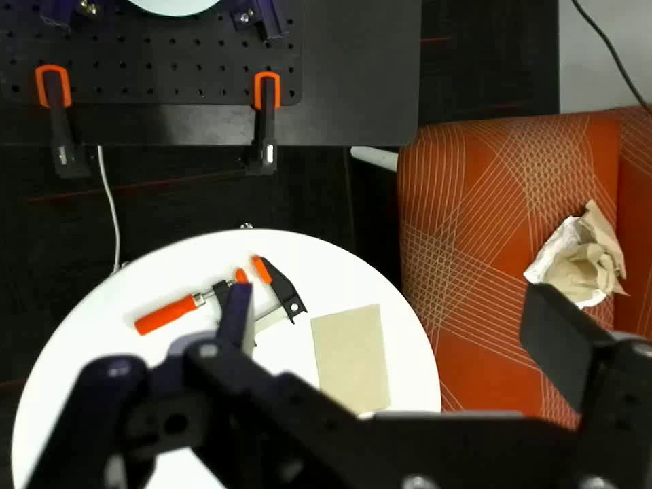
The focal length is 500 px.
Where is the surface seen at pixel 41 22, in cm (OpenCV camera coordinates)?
(-30.3, -23.7, 51.4)

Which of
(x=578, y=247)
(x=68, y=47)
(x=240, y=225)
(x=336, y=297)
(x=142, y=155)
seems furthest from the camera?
(x=240, y=225)

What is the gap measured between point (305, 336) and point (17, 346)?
933mm

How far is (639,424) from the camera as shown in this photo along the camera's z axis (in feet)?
0.293

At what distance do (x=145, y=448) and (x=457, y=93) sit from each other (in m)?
1.621

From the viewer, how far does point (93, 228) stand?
1.251 m

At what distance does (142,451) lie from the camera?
107mm

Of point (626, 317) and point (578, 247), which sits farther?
point (626, 317)

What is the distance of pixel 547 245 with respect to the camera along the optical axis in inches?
46.03

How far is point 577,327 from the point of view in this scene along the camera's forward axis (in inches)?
5.33

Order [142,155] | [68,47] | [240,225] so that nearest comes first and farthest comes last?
[68,47]
[142,155]
[240,225]

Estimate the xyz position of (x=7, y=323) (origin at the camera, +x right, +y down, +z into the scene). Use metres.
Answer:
(-0.811, 0.201, 1.217)

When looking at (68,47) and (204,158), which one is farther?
(204,158)

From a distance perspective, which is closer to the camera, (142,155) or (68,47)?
(68,47)

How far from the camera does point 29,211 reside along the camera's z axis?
119.4 centimetres

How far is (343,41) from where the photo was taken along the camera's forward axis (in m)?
0.646

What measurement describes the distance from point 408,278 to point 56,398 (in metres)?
0.808

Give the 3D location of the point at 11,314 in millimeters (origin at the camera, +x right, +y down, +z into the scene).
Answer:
(-800, 179, 1217)

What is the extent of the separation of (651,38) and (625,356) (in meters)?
1.569

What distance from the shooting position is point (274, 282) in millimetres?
662

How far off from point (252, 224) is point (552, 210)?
0.758m

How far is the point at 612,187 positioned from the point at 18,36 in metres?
1.248

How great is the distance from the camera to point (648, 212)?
1213 mm
